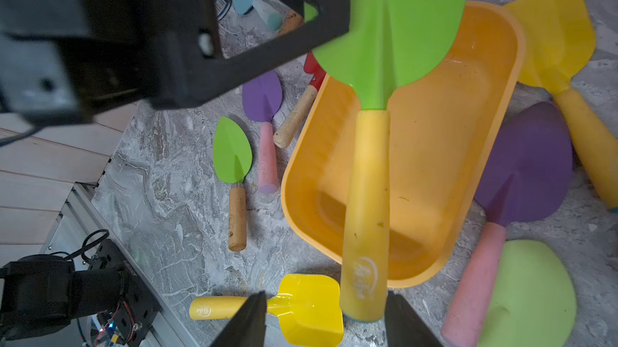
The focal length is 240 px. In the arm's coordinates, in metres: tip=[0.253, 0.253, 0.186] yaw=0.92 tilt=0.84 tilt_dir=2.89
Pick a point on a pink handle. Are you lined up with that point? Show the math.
Pink handle: pixel (475, 287)
Going straight down, the gripper lands at: (350, 295)
Offset right in the image ≈ 0.069 m
Offset up in the image ≈ -0.008 m (measured in the arm's xy plane; from this camera angle, the point appears above the landing spot)
Image right, in the arm's axes = (cos(yaw), sin(yaw)) = (cos(0.92), sin(0.92)) = (0.606, 0.796)
Image up, in the arm's axes = (-sin(yaw), cos(yaw)) = (-0.796, 0.606)
Move = offset right * image right + offset up * image up = 0.069 * (0.606, 0.796) + (-0.008) * (-0.796, 0.606) = (0.048, 0.050) m
Goal = tip + move = (0.253, 0.253) + (0.048, 0.050) = (0.301, 0.303) m
Distance to move = sqrt(0.048^2 + 0.050^2) = 0.069 m
Lined up (within 0.02 m)? 0.069 >= 0.02, so no
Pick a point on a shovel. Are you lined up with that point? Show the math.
Shovel: pixel (367, 153)
Going straight down, the gripper lands at: (350, 295)
Offset right in the image ≈ 0.014 m
Offset up in the image ≈ 0.064 m
Image right, in the arm's axes = (cos(yaw), sin(yaw)) = (cos(0.92), sin(0.92)) = (0.606, 0.796)
Image up, in the arm's axes = (-sin(yaw), cos(yaw)) = (-0.796, 0.606)
Move = offset right * image right + offset up * image up = 0.014 * (0.606, 0.796) + 0.064 * (-0.796, 0.606) = (-0.042, 0.050) m
Goal = tip + move = (0.253, 0.253) + (-0.042, 0.050) = (0.211, 0.303) m
Distance to move = sqrt((-0.042)^2 + 0.050^2) = 0.065 m
Lined up (within 0.02 m)? 0.065 >= 0.02, so no
